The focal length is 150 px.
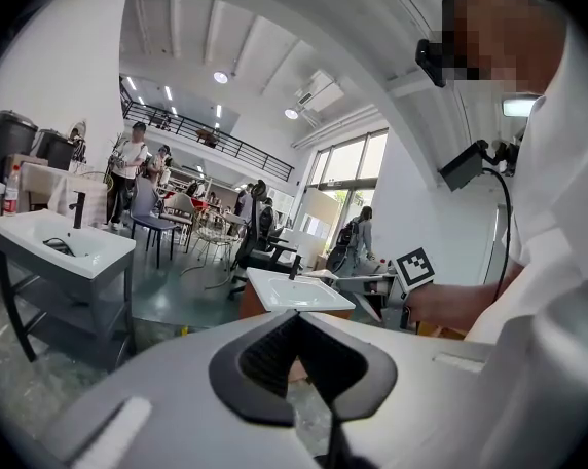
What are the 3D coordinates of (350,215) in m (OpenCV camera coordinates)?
(1.553, -0.546, 4.134)

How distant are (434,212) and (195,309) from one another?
11.521ft

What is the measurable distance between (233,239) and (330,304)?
1.173 m

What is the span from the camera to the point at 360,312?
2037 mm

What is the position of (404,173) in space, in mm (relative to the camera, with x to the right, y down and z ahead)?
(2324, -1288, 2737)

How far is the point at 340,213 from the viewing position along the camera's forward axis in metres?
4.330

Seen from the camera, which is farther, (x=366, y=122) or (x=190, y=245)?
(x=366, y=122)

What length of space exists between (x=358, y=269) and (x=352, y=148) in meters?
4.072

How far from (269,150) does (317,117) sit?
2.283 metres

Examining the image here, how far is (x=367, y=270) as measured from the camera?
2.755 metres

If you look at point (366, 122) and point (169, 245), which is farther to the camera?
point (366, 122)

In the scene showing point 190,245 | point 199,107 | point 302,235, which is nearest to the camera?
point 190,245

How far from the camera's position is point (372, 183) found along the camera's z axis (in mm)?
3622

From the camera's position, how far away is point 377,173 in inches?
142.23

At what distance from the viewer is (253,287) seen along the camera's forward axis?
845 mm

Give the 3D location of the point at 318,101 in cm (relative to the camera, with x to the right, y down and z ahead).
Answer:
(77.0, -432.2, 406.2)

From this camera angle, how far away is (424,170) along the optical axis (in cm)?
193.8

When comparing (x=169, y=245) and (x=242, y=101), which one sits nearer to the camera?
(x=169, y=245)

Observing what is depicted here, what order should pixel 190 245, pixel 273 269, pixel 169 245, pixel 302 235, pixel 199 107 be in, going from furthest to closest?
1. pixel 199 107
2. pixel 302 235
3. pixel 190 245
4. pixel 169 245
5. pixel 273 269

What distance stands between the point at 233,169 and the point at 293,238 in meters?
3.840

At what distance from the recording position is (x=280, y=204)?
5274 mm

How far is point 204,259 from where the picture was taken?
6.660ft

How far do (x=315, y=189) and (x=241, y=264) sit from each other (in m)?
2.839
